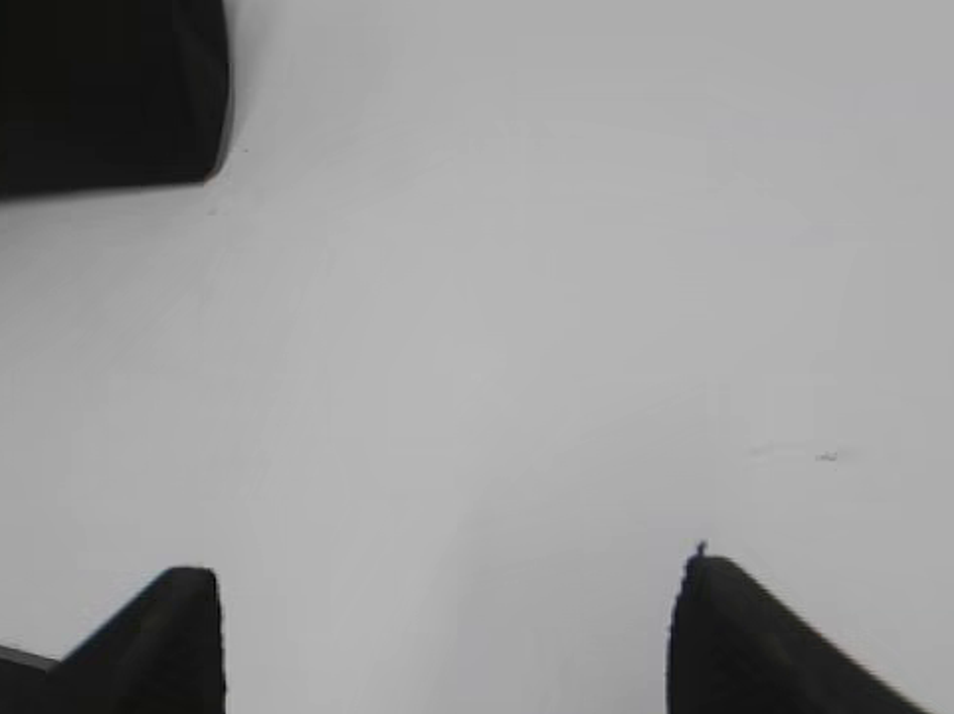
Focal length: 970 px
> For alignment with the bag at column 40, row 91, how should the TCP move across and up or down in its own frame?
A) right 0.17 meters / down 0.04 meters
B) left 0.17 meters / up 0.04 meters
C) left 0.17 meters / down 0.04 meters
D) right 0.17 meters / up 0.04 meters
B
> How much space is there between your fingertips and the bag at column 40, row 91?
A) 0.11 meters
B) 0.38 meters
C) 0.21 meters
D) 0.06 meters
B
